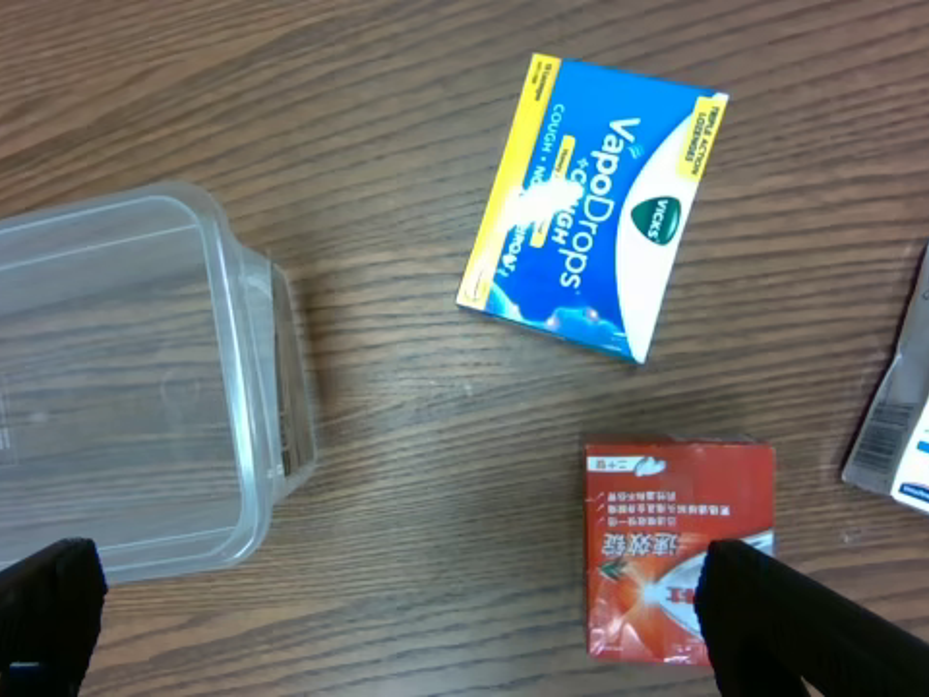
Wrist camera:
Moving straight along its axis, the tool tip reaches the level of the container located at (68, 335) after 9.2 inches.
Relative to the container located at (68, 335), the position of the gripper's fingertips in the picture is lower.
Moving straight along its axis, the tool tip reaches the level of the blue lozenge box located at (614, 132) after 7.8 inches.
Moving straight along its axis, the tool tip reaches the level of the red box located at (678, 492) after 5.1 inches.
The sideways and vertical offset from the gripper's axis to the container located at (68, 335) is 6.8 inches left and 2.5 inches down.
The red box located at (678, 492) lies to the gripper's right.
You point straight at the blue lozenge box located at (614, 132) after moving 3.6 inches right and 1.7 inches up.
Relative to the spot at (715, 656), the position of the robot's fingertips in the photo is higher.
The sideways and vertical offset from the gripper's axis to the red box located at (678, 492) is 4.4 inches right and 3.3 inches down.
